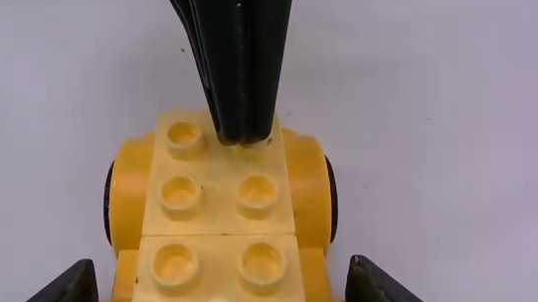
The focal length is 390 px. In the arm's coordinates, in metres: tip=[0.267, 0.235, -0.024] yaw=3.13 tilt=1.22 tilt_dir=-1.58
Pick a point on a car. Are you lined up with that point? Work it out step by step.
Car: pixel (135, 189)
Going straight down, the gripper lands at: (223, 280)
Error right in the image ≈ -0.021 m
Error up in the image ≈ 0.016 m
Image right, in the arm's axes = (cos(yaw), sin(yaw)) = (cos(3.13), sin(3.13)) = (-1.000, 0.012)
Image up, in the arm's axes = (-sin(yaw), cos(yaw)) = (-0.012, -1.000)
Move = error right * image right + error up * image up = -0.021 * (-1.000, 0.012) + 0.016 * (-0.012, -1.000) = (0.021, -0.016) m
New position = tip + move = (0.267, 0.235) + (0.021, -0.016) = (0.288, 0.219) m
Distance to move = sqrt(0.021^2 + (-0.016)^2) = 0.026 m
Lined up (within 0.02 m)? 0.026 >= 0.02, so no
